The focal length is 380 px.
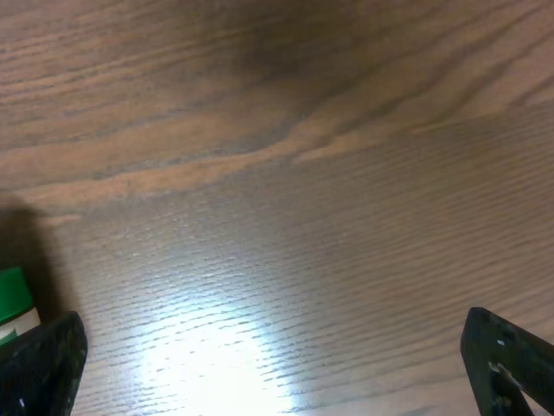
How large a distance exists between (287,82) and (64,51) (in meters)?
0.138

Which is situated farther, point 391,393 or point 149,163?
point 391,393

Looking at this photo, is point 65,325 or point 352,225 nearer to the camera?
point 65,325

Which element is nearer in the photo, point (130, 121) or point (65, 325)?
point (65, 325)

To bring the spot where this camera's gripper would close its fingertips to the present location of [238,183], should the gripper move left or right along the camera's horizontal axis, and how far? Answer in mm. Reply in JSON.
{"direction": "left", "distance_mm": 22}

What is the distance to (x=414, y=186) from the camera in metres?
0.241

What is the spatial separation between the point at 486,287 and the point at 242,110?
19.6 cm

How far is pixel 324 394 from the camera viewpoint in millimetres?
250

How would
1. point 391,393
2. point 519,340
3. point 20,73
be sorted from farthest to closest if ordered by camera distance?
1. point 391,393
2. point 20,73
3. point 519,340

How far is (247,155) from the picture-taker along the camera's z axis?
0.767 feet

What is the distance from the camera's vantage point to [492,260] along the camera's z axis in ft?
0.812

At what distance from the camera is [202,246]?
0.237 meters

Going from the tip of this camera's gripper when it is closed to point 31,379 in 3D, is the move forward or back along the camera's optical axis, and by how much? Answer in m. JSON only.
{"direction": "back", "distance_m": 0.020}

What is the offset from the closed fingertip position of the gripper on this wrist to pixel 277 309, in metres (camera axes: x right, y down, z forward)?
(0.003, 0.031, 0.148)

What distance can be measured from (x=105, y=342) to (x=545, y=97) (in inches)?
12.70

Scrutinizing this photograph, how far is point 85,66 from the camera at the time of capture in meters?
0.224

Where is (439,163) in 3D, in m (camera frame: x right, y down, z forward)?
(0.103, -0.028, 0.240)

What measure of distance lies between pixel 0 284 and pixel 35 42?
14.4 cm

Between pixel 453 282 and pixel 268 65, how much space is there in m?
0.183

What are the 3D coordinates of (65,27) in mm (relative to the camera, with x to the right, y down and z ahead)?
(-128, -109, 221)

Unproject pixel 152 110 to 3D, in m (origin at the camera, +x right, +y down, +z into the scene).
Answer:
(-0.076, -0.060, 0.228)

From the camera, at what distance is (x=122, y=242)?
0.234 metres

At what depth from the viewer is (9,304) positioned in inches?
7.73

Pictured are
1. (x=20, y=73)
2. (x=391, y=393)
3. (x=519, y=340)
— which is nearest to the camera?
(x=519, y=340)

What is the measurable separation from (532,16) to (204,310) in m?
0.277

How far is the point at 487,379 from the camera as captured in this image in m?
0.086

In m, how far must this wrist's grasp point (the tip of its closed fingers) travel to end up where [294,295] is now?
0.151
